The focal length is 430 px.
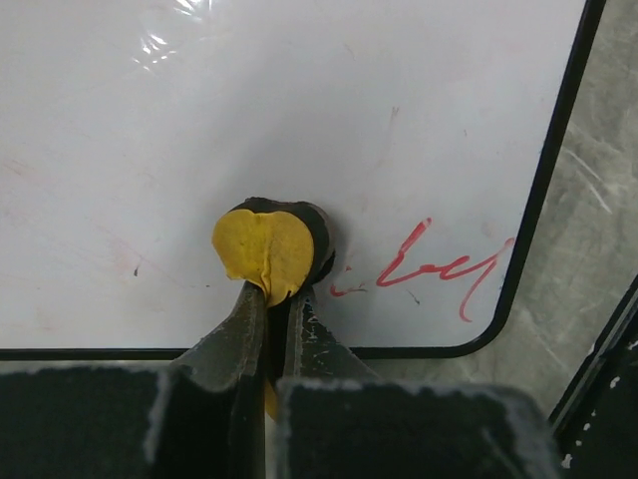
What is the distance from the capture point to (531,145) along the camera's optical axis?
149mm

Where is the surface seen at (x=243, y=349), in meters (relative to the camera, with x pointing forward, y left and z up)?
(0.086, 0.015, -0.022)

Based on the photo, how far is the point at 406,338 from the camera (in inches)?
6.96

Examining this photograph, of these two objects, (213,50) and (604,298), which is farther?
(604,298)

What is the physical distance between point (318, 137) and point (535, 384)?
134 mm

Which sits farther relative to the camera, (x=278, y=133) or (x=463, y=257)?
(x=463, y=257)

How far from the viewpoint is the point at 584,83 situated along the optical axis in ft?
0.733

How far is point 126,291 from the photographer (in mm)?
163

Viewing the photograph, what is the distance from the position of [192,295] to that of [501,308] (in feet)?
0.407

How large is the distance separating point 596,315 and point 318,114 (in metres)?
0.148

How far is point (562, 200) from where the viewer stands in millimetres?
204

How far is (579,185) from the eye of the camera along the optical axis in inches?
8.13

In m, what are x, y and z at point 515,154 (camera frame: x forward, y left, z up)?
(0.149, -0.067, 0.029)

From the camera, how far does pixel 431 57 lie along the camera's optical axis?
135 millimetres

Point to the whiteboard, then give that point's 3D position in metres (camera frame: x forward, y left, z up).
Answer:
[82, 150], at (0.141, 0.080, 0.030)

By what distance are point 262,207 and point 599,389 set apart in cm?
15.7

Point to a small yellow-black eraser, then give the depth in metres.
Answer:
(266, 250), 0.127 metres

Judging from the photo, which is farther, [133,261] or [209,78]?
[133,261]

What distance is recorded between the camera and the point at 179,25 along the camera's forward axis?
129mm
